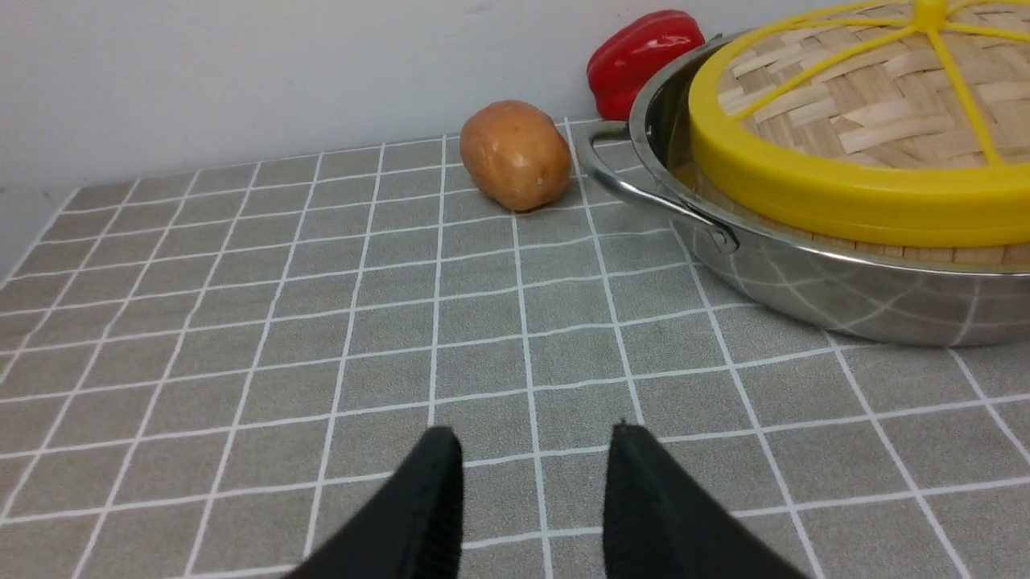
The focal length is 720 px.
Input: What's the brown potato's width? Roughly is fine. Tell me briefly.
Output: Somewhere near 60 mm.
Input: Measure the red bell pepper at column 660, row 37 to the brown potato at column 517, row 158, straight line. Roughly is fine. Tell me briefly.
Output: 140 mm
